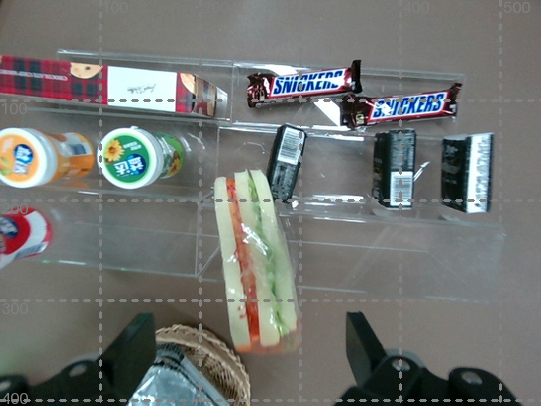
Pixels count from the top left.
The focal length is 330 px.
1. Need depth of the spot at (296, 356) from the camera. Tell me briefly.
About 0.492 m from the camera.
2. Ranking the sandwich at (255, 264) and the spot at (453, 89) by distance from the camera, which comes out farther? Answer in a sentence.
The spot at (453, 89) is further away.
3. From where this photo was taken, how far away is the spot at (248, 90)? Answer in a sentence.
The spot at (248, 90) sits about 0.406 m away.
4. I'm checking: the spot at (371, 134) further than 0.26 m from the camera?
Yes.
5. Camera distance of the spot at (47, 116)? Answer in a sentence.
It's 0.449 m away.
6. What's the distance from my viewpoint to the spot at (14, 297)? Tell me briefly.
Depth: 0.503 m.
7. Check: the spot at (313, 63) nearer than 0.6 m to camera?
Yes.
